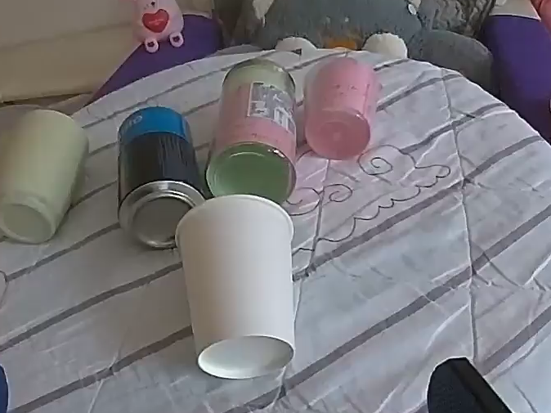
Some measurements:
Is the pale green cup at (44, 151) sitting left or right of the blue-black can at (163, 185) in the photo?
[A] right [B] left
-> [B] left
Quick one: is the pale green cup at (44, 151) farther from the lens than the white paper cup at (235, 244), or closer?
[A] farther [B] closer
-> [A] farther
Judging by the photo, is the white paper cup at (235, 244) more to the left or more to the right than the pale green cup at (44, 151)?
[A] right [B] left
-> [A] right
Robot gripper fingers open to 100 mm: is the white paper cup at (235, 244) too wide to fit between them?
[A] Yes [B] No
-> [B] No
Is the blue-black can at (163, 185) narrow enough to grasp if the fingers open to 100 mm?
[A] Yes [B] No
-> [A] Yes
